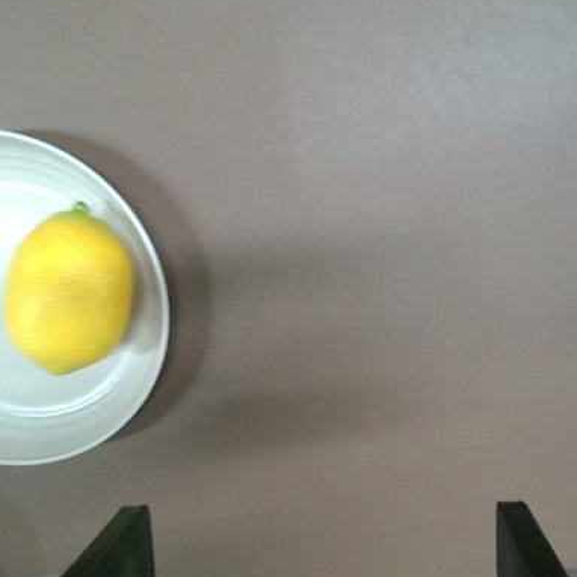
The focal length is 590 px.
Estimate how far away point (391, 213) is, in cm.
34.6
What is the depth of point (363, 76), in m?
0.33
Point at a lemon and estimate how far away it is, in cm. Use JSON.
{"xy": [67, 304], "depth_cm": 29.5}
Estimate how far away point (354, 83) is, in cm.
33.0
